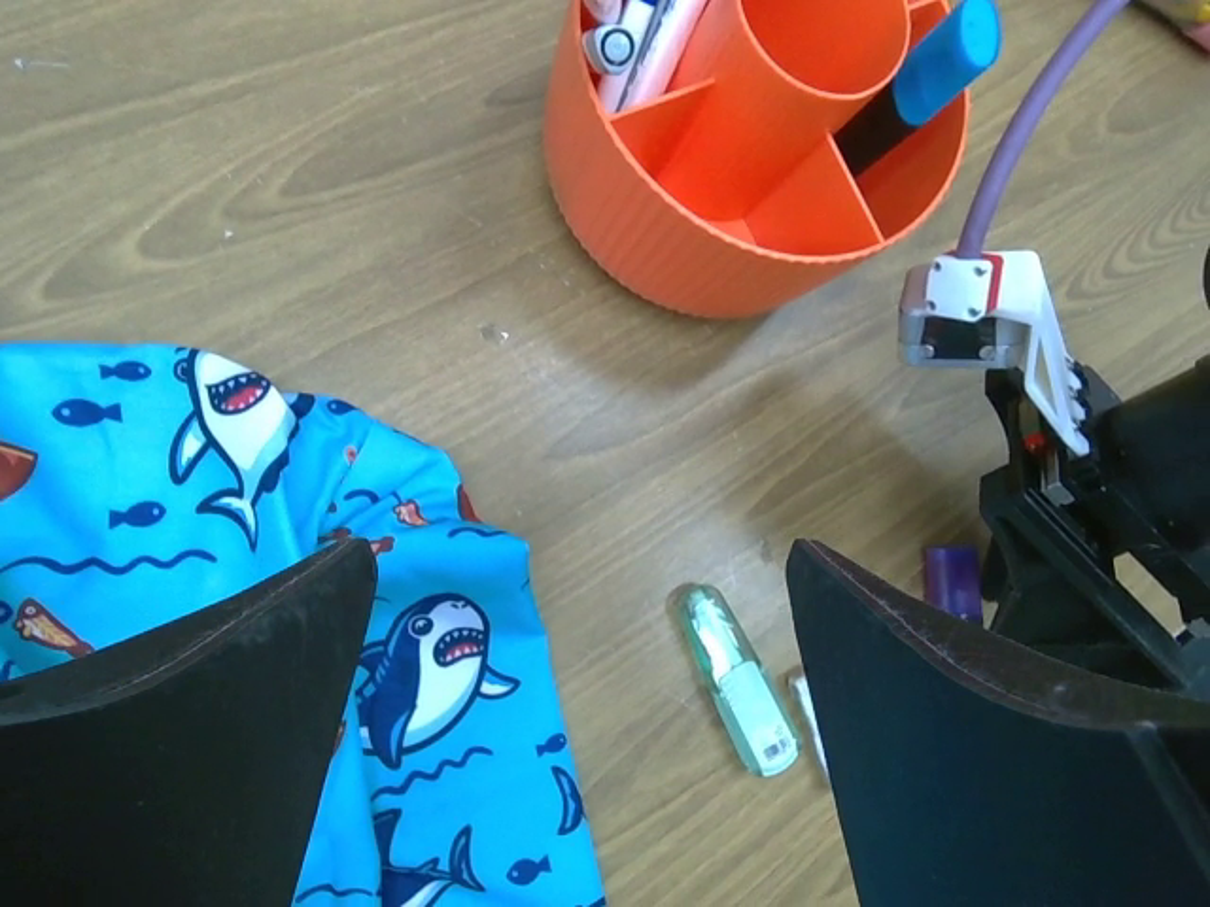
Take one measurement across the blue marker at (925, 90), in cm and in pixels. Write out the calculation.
Real span ≈ 2.0 cm
Endpoints: (902, 65), (942, 108)
Apparent span = √((942 - 902)² + (108 - 65)²) = 59 px
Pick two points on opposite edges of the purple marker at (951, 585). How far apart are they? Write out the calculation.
Real span ≈ 2.5 cm
Endpoints: (925, 585), (980, 585)
Apparent span = 980 - 925 = 55 px
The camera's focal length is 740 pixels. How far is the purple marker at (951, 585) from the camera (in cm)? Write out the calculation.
Distance = focal length · real span / apparent span = 740 · 2.5 / 55 = 33.6 cm
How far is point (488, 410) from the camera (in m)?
0.308
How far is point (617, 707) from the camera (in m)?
0.310
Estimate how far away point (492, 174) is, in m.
0.319
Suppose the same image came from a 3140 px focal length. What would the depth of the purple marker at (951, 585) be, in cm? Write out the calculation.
Distance = focal length · real span / apparent span = 3140 · 2.5 / 55 = 142.7 cm
